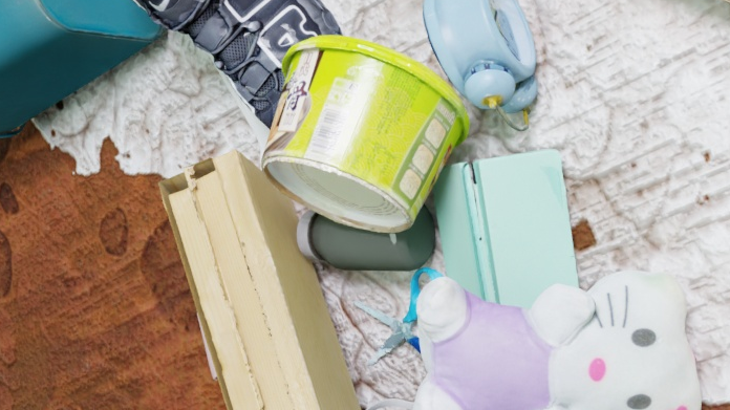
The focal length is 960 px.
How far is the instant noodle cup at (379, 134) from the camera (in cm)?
71.1
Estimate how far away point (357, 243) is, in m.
0.765
